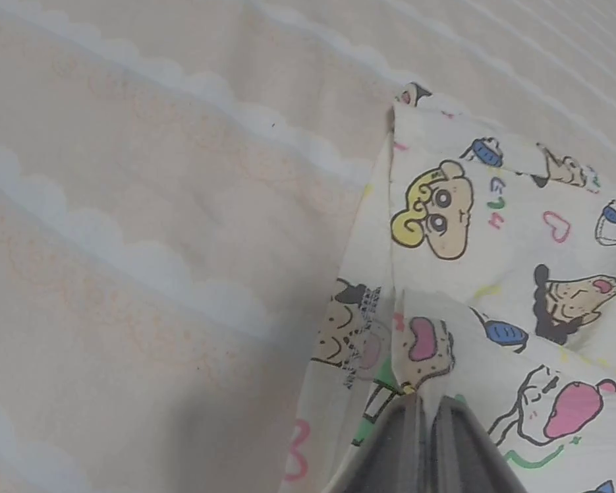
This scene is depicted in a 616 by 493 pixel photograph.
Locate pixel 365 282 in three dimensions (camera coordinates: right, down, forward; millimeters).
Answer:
(22, 14, 133)

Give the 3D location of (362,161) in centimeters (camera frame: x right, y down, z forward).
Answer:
(2.4, -4.0, 15.7)

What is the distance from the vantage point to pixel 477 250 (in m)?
0.144

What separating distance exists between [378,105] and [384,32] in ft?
0.229

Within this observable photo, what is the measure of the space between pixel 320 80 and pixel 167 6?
0.103 m

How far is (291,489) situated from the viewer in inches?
4.06

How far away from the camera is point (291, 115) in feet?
0.524

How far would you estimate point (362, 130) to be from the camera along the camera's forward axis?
0.164 meters

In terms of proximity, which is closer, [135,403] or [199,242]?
[135,403]

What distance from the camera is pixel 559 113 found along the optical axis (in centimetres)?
20.6

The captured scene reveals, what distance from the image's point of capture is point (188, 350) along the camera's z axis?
4.64 inches

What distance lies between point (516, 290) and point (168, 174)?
160 mm

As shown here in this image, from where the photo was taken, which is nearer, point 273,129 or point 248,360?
point 248,360

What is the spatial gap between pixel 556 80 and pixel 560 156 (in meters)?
0.127

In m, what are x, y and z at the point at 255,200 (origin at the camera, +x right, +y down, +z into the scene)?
(-0.021, -0.018, 0.141)

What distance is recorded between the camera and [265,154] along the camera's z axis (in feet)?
0.491

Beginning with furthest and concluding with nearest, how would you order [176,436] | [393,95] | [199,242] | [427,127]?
[393,95]
[427,127]
[199,242]
[176,436]

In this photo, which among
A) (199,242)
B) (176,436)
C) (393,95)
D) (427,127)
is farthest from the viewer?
(393,95)

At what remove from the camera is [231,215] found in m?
0.138

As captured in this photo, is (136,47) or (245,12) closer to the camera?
(136,47)

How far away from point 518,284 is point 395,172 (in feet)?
0.262

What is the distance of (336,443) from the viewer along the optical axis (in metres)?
0.109

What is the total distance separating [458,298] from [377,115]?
10.2 cm
